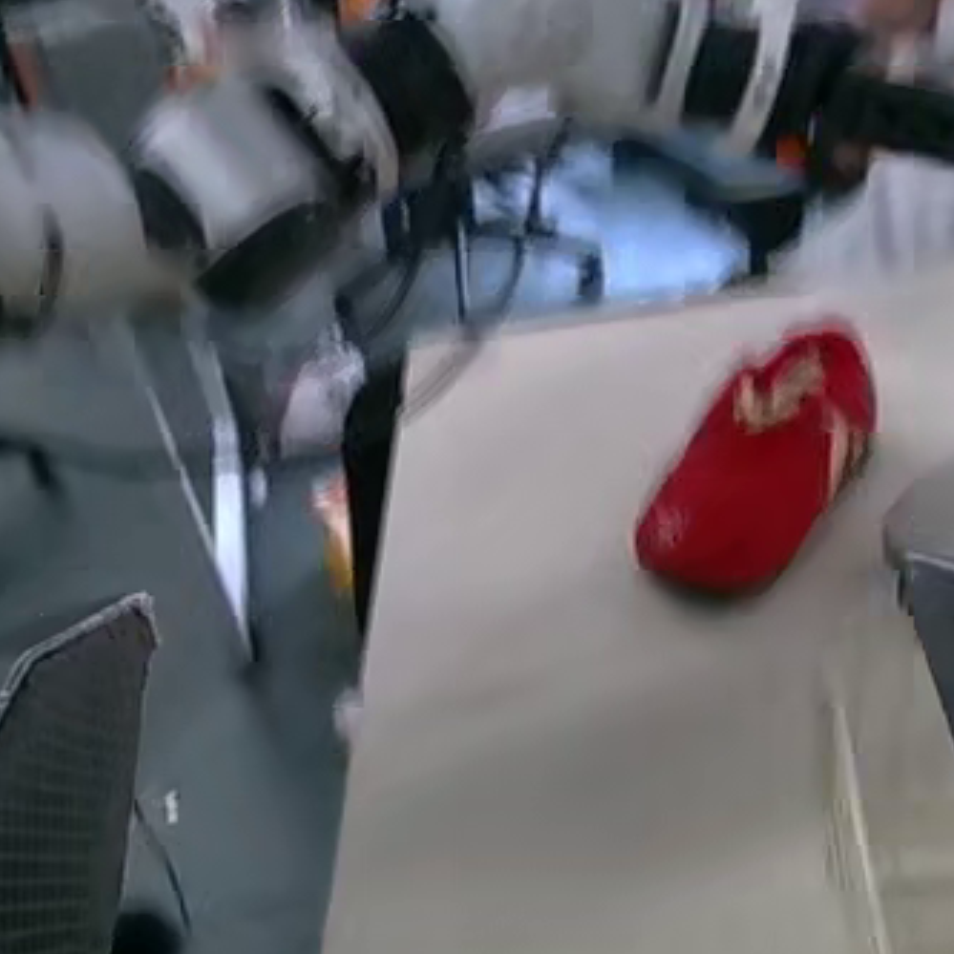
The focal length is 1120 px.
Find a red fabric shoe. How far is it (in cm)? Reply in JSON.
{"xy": [783, 439], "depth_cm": 49.4}
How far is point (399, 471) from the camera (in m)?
0.605
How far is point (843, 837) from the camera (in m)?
0.380
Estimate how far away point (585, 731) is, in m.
0.440
